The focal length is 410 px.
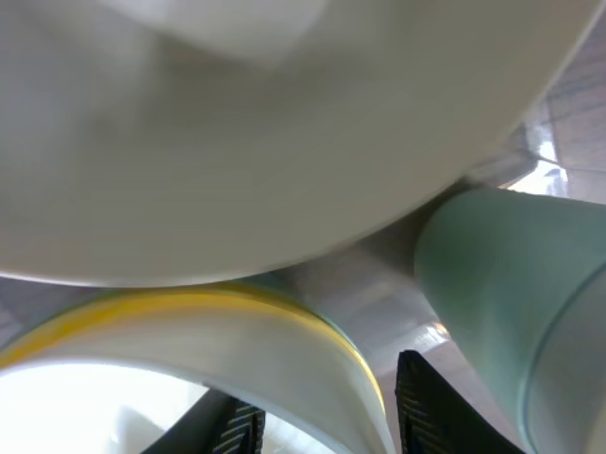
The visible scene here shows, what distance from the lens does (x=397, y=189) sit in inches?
3.70

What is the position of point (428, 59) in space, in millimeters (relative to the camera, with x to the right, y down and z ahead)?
(33, -44, 106)

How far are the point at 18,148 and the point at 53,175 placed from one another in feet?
0.035

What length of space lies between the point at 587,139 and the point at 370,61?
0.433 ft

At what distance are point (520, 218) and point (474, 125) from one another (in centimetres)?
4.5

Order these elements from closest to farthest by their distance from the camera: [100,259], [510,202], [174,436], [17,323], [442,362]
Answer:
[174,436], [100,259], [510,202], [17,323], [442,362]

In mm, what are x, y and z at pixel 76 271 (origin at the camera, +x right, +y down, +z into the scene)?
(-45, 9, 85)

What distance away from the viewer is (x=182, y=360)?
0.281ft

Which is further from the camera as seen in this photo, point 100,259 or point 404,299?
point 404,299

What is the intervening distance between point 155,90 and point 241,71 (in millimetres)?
25

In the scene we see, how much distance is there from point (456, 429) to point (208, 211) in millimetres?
70

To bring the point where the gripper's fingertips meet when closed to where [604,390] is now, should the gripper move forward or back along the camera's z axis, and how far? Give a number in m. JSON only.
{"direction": "back", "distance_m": 0.022}

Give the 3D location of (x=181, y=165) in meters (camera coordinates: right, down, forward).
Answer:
(-0.031, -0.016, 0.109)

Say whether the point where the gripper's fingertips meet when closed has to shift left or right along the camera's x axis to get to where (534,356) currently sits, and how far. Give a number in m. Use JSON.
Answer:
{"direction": "right", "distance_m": 0.047}

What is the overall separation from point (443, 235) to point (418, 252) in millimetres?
21

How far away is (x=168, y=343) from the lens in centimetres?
9.1

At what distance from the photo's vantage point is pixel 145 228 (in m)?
0.095

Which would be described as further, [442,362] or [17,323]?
[442,362]

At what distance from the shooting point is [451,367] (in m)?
0.207

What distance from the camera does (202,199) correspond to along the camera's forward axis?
0.102 m

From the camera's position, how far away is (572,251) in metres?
0.095

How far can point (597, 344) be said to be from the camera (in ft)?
0.252

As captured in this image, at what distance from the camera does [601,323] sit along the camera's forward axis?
0.078 meters

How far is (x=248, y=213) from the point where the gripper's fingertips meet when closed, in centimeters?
4.2

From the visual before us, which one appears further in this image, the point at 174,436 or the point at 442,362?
the point at 442,362

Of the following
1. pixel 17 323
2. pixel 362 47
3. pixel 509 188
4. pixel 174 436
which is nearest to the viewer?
pixel 174 436

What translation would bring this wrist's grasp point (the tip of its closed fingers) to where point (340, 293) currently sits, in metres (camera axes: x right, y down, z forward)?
(0.010, -0.005, 0.086)
